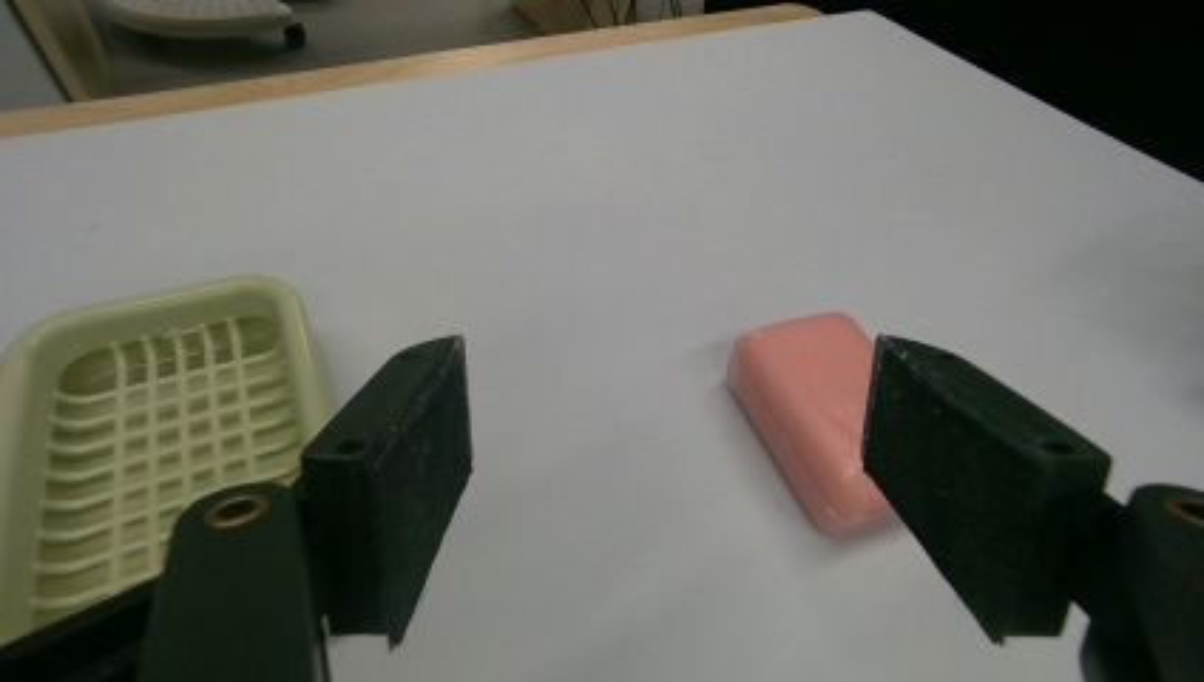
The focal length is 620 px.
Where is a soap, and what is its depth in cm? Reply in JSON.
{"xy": [816, 413], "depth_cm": 20.8}
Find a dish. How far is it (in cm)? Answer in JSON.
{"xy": [146, 427], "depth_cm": 19.2}
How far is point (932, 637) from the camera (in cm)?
18.9
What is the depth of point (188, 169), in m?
0.31
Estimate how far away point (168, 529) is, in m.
0.17
